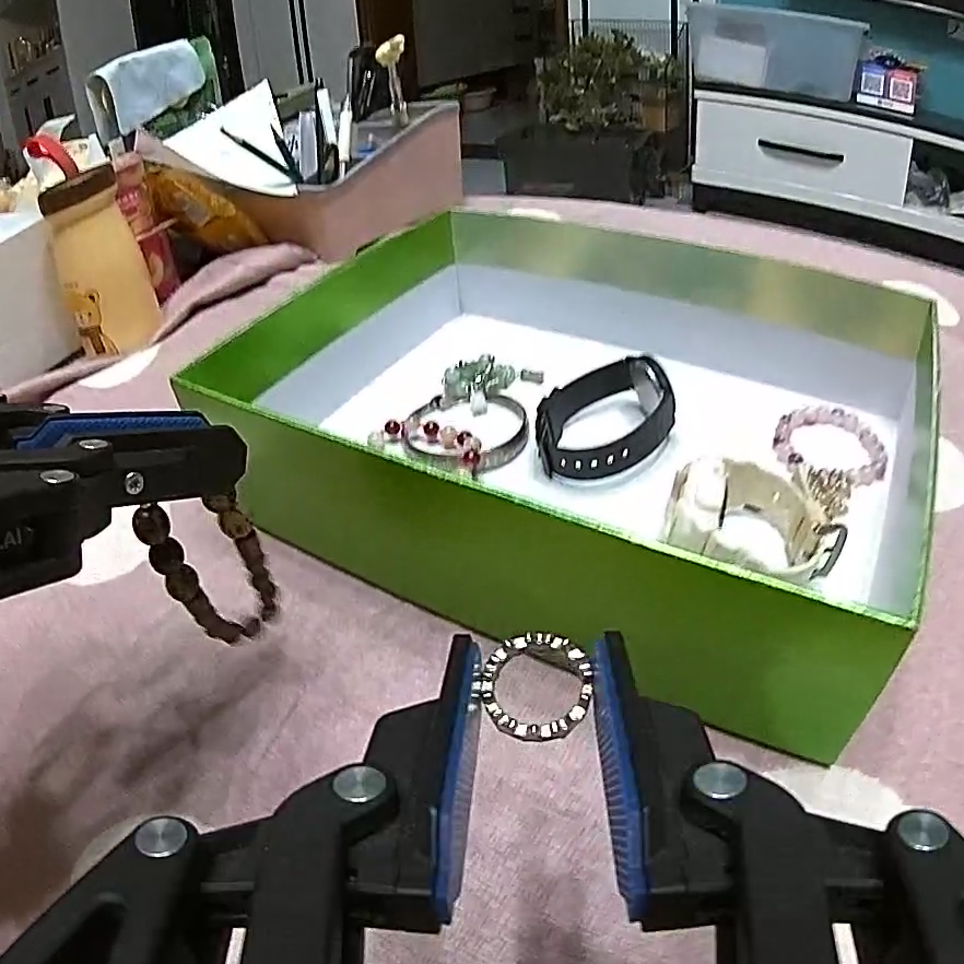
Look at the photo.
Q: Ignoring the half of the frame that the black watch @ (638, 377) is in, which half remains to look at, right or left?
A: Left.
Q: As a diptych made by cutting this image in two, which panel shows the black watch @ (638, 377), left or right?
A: Right.
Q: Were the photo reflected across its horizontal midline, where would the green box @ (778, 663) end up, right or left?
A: Right.
